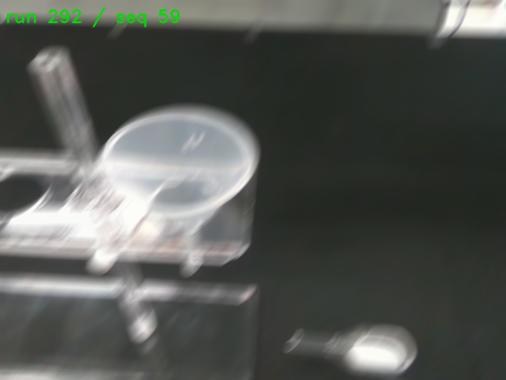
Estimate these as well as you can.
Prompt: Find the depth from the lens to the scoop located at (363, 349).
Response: Somewhere near 428 millimeters.

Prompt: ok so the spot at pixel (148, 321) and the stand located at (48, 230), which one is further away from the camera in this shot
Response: The spot at pixel (148, 321) is more distant.

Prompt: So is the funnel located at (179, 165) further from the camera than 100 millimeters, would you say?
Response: yes

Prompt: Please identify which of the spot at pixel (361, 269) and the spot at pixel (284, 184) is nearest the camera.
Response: The closer one is the spot at pixel (361, 269).

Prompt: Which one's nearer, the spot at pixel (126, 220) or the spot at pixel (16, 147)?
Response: Pretty sure it's the spot at pixel (126, 220).

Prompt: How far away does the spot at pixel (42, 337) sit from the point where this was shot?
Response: 441 millimeters, roughly.

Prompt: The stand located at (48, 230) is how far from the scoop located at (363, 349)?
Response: ~282 millimeters

